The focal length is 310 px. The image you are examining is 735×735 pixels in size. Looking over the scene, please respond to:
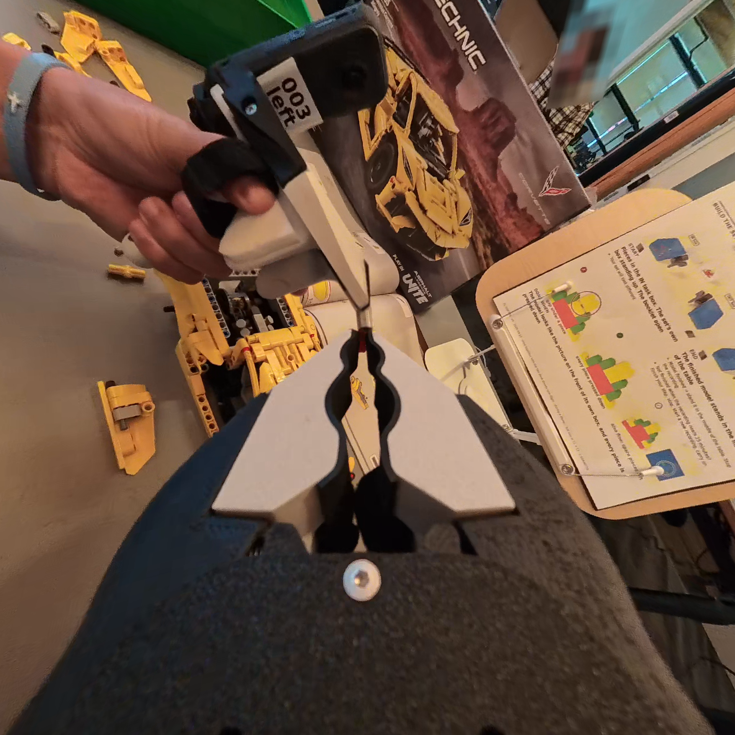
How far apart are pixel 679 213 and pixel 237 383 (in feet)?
1.590

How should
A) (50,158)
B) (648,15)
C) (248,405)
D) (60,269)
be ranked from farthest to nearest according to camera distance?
1. (648,15)
2. (60,269)
3. (50,158)
4. (248,405)

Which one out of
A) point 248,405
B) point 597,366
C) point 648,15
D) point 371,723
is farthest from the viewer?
point 648,15

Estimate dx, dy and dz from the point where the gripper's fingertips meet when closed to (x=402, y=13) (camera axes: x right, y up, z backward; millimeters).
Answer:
(45, 428, -234)

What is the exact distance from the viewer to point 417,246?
47.7 centimetres

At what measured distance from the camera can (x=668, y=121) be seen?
3.294 ft

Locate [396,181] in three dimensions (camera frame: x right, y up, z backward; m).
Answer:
(0.043, 0.278, -0.461)

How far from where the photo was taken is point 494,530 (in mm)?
60

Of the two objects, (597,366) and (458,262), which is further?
(458,262)

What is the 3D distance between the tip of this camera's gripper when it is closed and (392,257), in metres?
0.393

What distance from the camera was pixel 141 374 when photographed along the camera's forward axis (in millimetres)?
243

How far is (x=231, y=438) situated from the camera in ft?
0.265

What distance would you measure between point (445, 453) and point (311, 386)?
0.153ft

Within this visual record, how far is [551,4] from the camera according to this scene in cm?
126.7

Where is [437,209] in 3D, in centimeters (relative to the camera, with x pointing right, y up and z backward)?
(10.0, 22.7, -44.2)

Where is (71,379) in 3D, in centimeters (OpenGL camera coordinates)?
(-20.6, -0.8, -21.5)

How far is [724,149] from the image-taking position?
7.904 ft

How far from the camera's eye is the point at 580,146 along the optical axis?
3862 millimetres

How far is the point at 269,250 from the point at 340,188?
44.2 cm

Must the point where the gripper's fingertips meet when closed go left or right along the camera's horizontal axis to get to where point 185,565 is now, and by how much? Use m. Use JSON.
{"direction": "left", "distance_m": 0.032}

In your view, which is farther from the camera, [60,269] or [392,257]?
[392,257]

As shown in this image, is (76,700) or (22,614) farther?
(22,614)

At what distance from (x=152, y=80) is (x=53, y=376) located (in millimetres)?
361

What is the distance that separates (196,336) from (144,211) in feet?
0.301

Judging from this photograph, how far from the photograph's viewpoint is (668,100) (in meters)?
3.166

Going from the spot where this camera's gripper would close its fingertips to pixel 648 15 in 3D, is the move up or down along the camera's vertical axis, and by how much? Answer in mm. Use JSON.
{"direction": "up", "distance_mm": 2969}

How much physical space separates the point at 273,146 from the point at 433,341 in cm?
42.7
